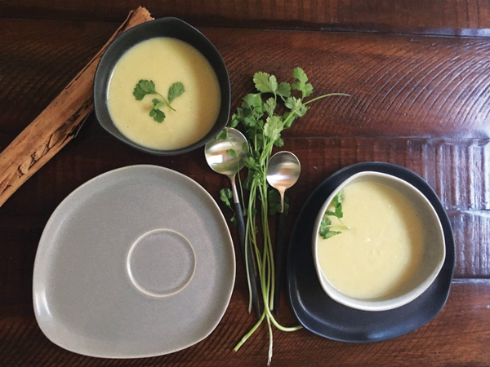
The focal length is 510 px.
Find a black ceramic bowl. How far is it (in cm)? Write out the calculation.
Location: (146, 34)
Opposite edges: (94, 78), (226, 73)
Apparent span = √((226 − 94)² + (78 − 73)²) = 132 px
Physical span ≈ 13.2 cm
Depth = focal length × physical span / apparent span = 510 × 13.2 / 132 = 51.0 cm
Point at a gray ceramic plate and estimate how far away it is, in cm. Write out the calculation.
Location: (134, 265)
Opposite edges: (37, 322), (220, 213)
Apparent span = √((220 − 37)² + (322 − 213)²) = 213 px
Physical span ≈ 22.2 cm
Depth = focal length × physical span / apparent span = 510 × 22.2 / 213 = 53.2 cm
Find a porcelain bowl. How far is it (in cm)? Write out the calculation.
Location: (428, 258)
Opposite edges: (376, 310), (407, 183)
Apparent span = √((407 − 376)² + (310 − 183)²) = 131 px
Physical span ≈ 13.3 cm
Depth = focal length × physical span / apparent span = 510 × 13.3 / 131 = 51.8 cm
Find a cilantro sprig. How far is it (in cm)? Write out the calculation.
Location: (257, 158)
Opposite edges: (269, 361), (272, 75)
Apparent span = √((272 − 269)² + (361 − 75)²) = 286 px
Physical span ≈ 30.5 cm
Depth = focal length × physical span / apparent span = 510 × 30.5 / 286 = 54.4 cm
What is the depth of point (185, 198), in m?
0.54
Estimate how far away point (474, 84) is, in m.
0.59
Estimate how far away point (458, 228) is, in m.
0.58
